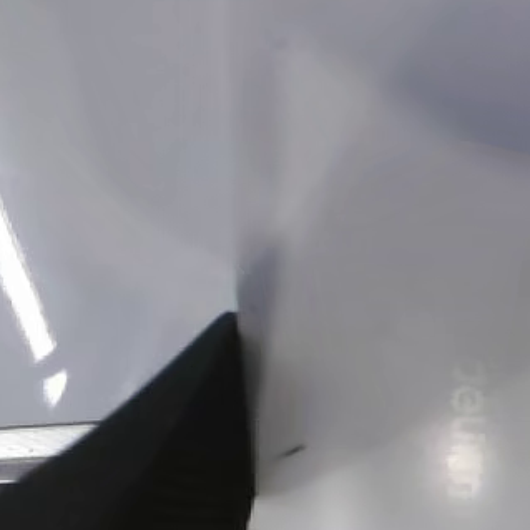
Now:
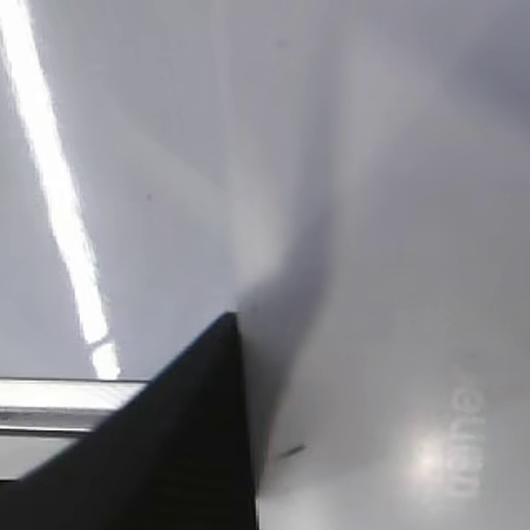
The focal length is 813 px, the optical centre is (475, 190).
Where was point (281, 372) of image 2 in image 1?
moved
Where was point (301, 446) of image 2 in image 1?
moved
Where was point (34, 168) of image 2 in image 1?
out of view
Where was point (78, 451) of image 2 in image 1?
on the gripper
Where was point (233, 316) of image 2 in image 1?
on the gripper
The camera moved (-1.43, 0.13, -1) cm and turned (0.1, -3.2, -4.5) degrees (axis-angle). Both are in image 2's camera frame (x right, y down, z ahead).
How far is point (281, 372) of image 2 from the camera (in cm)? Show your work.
Match in image 1: it moved, so can't triangulate
Depth ≈ 10.6 cm
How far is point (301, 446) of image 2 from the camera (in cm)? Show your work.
Match in image 1: it moved, so can't triangulate
Depth ≈ 11.0 cm
